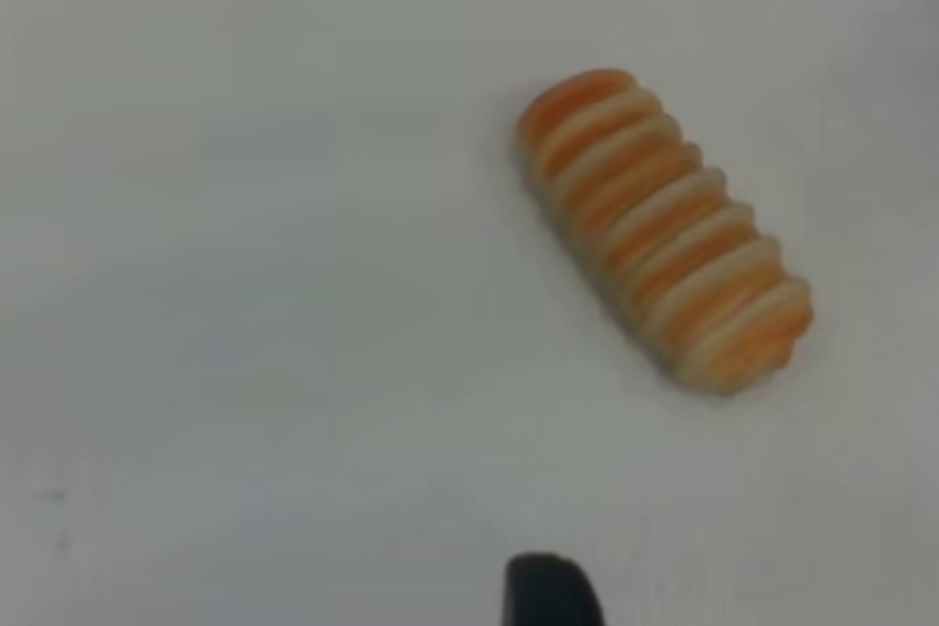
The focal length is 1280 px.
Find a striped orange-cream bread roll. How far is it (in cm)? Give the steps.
Location: (669, 227)
Endpoints: (547, 91), (769, 374)
Size in the image = sqrt((769 - 547)^2 + (374 - 91)^2) = 360 px
Real size: about 14.6 cm
Depth = focal length * real size / size in the image = 1280 * 14.6 / 360 = 51.9 cm
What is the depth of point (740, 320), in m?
0.485
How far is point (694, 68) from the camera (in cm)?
57.5
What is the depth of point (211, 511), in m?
0.497
